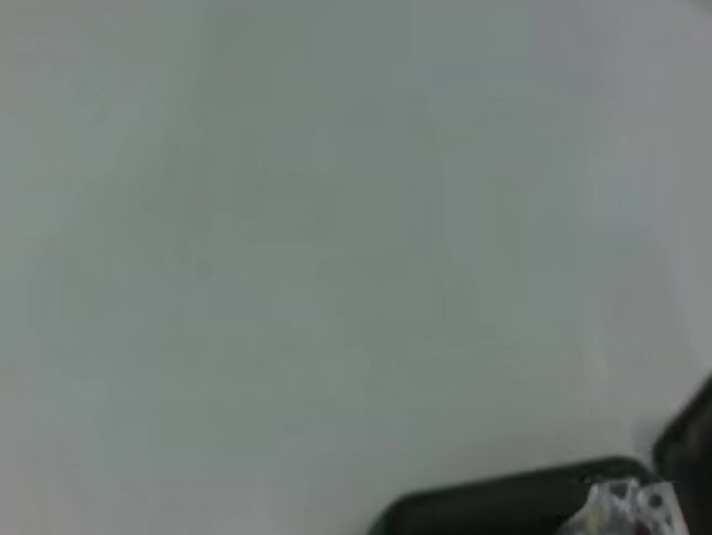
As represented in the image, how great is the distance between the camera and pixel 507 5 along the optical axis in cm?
33.7

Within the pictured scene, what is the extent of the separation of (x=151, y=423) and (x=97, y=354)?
0.019 meters

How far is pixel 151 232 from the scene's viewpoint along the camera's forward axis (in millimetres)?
277

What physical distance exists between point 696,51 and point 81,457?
0.679 ft

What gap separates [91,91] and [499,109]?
10.5 cm

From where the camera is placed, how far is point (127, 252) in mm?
273

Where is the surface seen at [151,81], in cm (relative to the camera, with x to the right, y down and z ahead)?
(-4.9, -4.5, 29.4)

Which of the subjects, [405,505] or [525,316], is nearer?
[405,505]

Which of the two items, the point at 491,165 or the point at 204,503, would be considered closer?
the point at 204,503

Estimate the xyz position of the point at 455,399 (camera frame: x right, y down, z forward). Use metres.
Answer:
(0.023, 0.030, 0.281)

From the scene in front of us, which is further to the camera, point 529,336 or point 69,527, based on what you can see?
point 529,336

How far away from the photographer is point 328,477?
0.264 m

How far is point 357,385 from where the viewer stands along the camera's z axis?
0.275 m

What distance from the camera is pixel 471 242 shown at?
0.301m

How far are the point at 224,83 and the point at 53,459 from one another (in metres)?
0.104

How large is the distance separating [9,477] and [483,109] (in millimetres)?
153

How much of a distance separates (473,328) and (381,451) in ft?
0.131

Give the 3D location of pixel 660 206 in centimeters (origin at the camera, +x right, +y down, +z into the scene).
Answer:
(7.9, -1.6, 32.2)

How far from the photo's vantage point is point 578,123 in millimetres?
326

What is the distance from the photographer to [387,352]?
11.06 inches

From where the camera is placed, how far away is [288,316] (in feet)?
0.911
